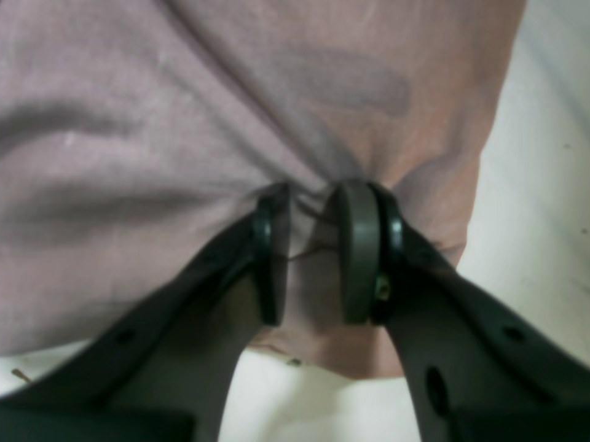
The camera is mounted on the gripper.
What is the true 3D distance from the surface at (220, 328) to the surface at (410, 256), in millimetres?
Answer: 49 mm
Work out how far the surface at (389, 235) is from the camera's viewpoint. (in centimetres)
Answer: 8.6 cm
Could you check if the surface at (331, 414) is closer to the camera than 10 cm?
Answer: no
